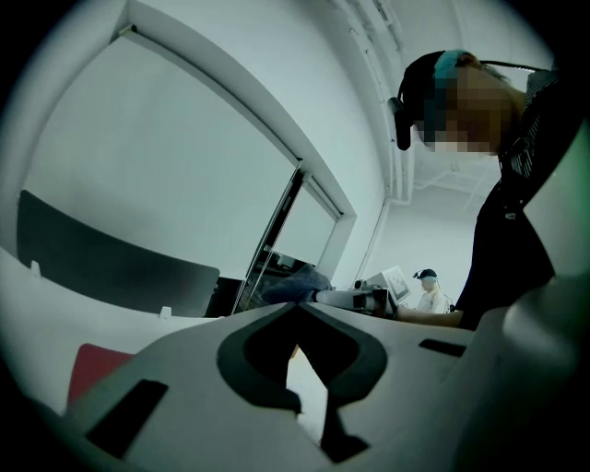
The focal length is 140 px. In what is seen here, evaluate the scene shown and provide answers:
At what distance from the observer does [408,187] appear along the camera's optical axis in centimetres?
176.9

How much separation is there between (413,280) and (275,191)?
8.069 ft

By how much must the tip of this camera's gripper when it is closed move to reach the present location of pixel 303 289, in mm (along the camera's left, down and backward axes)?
(-5, 28, -95)

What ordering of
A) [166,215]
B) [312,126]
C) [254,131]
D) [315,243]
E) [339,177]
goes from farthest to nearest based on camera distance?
[315,243], [339,177], [312,126], [254,131], [166,215]

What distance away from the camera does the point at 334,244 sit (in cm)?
143.0

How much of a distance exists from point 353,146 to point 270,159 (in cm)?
79.6

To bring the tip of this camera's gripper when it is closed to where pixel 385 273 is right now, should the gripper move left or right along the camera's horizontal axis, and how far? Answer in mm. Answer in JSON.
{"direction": "right", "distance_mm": 153}

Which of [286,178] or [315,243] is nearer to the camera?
[286,178]

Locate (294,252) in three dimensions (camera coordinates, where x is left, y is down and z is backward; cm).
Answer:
(0.8, 13.4, -112.9)

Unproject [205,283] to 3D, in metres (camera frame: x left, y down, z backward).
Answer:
(0.334, 0.177, -0.448)

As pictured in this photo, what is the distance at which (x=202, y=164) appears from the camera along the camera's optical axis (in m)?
0.488

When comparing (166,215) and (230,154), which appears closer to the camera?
(166,215)

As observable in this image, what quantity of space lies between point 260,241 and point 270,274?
0.420m

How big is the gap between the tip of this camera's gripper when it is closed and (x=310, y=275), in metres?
0.120

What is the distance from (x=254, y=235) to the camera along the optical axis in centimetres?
77.3

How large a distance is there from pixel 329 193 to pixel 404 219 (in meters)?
1.945

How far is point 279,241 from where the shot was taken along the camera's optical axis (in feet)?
3.224

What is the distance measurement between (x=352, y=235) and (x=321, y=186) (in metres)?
0.644

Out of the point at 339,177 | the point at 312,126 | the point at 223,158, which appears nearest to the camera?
the point at 223,158

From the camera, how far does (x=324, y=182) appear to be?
3.395ft

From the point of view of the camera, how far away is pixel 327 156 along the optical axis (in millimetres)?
810

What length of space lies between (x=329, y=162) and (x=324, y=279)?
84.4cm

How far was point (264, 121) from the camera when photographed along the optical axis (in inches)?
24.37

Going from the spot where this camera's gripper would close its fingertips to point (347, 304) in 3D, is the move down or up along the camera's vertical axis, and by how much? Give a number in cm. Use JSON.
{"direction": "down", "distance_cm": 5.4}

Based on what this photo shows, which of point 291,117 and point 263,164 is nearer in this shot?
point 291,117

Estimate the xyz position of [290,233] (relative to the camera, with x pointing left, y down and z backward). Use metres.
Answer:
(0.035, -0.016, -1.047)

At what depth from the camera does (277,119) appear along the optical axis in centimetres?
58.8
